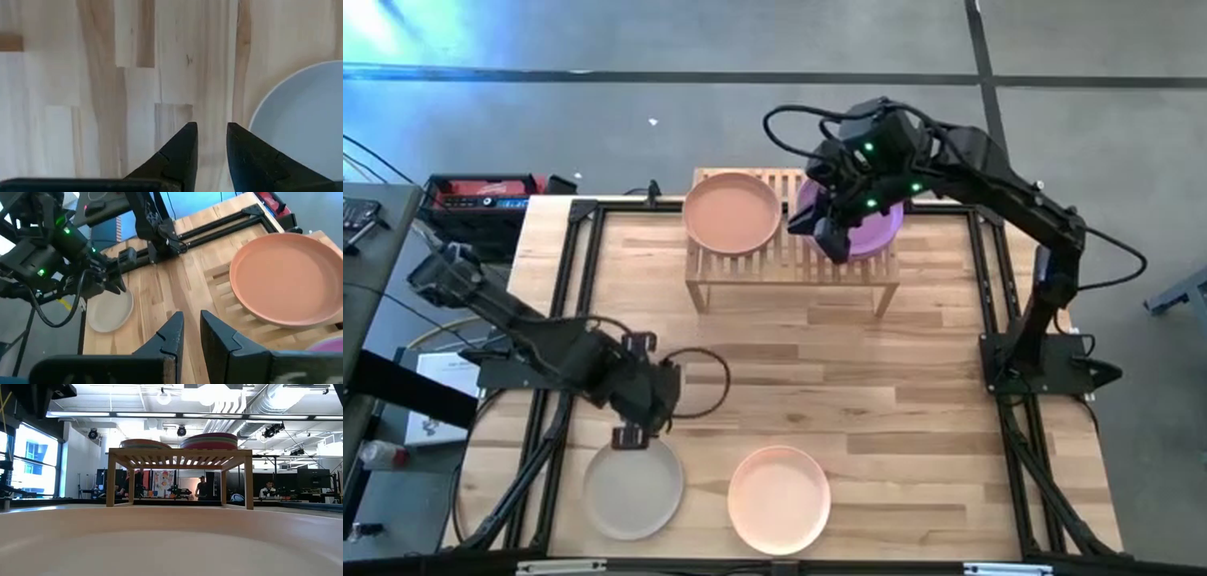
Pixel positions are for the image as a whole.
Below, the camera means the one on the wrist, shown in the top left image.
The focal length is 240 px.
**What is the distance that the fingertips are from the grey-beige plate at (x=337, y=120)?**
21.2 centimetres

